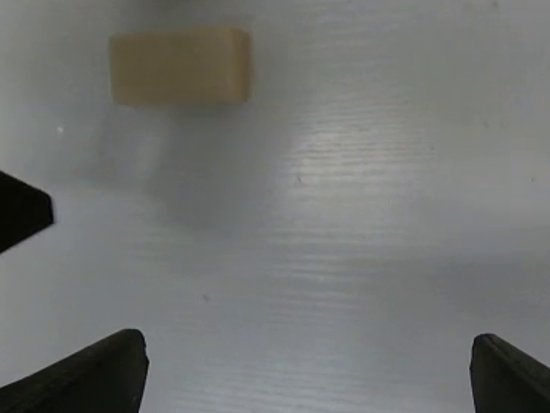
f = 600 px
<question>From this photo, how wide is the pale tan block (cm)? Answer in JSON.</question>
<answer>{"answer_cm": 3.0}</answer>
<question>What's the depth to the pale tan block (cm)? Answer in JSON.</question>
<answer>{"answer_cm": 25.2}</answer>
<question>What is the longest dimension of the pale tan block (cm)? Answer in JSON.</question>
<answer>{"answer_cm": 6.3}</answer>
